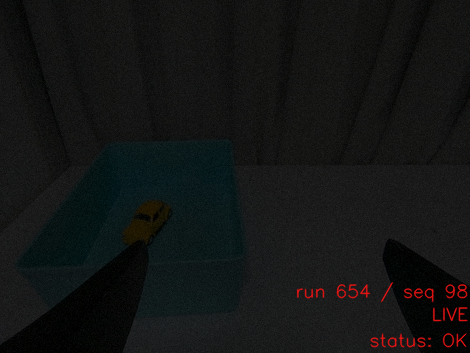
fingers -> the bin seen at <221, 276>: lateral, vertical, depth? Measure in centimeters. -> left: 2.3; down: 17.2; forward: 14.0
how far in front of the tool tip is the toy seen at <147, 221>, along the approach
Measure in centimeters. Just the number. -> 28.3
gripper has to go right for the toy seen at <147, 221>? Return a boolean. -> False
